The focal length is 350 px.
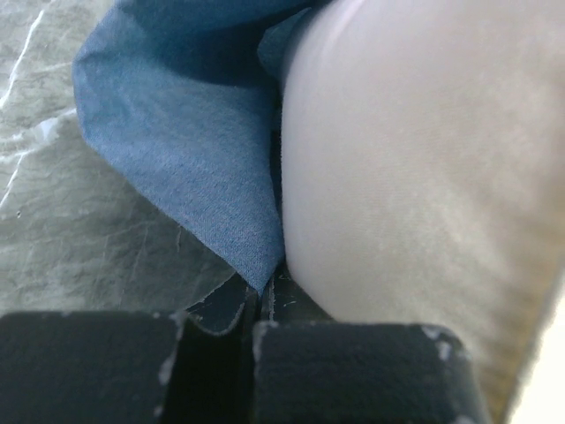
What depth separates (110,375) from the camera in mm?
30

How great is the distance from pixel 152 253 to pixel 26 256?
9.3cm

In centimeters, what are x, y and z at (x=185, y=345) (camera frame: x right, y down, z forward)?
(-1.1, 1.5, 3.9)

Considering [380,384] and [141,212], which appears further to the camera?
[141,212]

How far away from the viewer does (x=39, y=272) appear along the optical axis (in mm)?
238

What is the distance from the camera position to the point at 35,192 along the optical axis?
0.231 meters

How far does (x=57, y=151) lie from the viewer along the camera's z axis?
9.36 inches

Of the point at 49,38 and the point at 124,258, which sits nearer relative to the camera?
the point at 49,38

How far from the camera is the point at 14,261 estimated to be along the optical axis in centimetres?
22.6

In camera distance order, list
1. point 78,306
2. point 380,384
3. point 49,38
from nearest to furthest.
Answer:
point 380,384 < point 49,38 < point 78,306

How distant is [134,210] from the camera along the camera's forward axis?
0.286 metres

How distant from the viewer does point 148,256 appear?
0.301m

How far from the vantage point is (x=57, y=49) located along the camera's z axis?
231 mm

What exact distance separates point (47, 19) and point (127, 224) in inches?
5.94

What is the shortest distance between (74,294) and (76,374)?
0.883 ft

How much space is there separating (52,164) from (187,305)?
0.570 ft

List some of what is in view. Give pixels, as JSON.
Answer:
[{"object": "pillow", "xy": [415, 169]}, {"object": "pillowcase", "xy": [185, 149]}]

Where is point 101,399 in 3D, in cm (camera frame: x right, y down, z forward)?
(-1.5, 1.6, 2.9)
